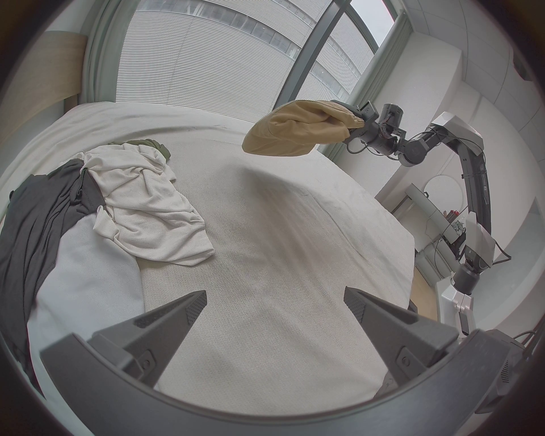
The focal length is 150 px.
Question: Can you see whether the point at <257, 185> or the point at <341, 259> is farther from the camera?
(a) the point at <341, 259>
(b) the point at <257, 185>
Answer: (b) the point at <257, 185>

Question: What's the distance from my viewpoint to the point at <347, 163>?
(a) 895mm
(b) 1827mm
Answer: (b) 1827mm

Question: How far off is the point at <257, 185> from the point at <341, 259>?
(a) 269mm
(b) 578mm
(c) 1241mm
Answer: (a) 269mm

